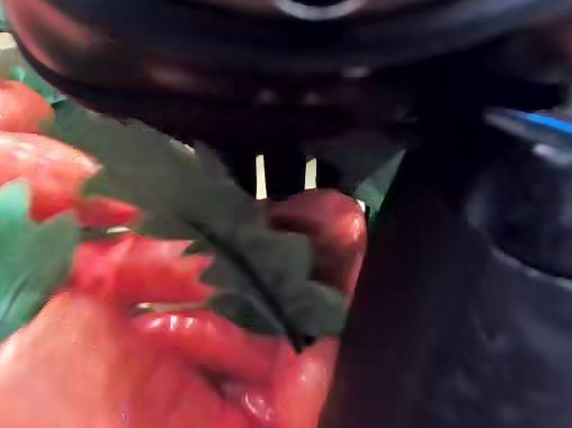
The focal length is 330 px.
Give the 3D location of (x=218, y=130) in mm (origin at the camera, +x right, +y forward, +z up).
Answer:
(-13, 65, 16)

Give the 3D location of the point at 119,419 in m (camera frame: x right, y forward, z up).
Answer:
(-0.029, 0.059, -0.036)

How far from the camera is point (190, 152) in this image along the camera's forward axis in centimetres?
7.4

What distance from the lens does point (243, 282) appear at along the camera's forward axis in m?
0.078

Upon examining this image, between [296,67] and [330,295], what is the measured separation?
4.6cm

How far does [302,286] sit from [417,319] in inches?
1.05

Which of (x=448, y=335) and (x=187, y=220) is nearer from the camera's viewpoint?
(x=448, y=335)

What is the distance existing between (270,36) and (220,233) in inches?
1.78

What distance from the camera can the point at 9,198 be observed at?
0.263 feet

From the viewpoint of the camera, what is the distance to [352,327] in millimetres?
67

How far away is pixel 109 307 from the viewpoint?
0.241 ft

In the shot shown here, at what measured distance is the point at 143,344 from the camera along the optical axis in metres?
0.071

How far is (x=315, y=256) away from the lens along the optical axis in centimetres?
7.4

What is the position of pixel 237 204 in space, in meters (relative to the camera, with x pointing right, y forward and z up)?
(-0.011, 0.077, 0.002)

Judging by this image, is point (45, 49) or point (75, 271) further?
point (75, 271)

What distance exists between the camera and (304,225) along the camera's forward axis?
7.5 centimetres

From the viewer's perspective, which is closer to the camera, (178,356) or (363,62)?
(363,62)

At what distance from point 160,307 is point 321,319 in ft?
0.125

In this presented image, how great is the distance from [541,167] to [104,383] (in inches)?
3.85

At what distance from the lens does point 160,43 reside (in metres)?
0.048
